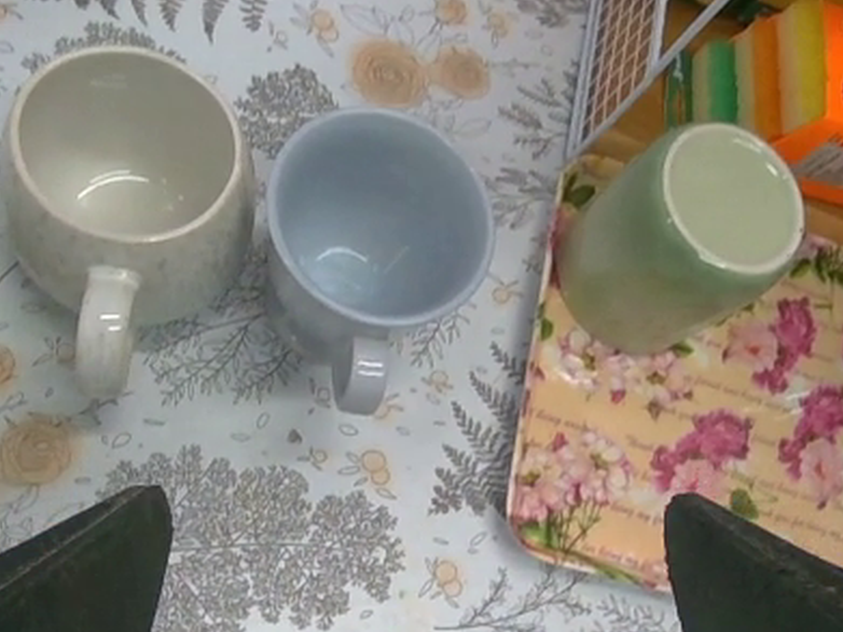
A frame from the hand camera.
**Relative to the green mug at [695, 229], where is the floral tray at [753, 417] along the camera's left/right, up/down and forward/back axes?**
Right by 6.1 cm, down by 7.9 cm and forward by 9.4 cm.

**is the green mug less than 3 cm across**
Nope.

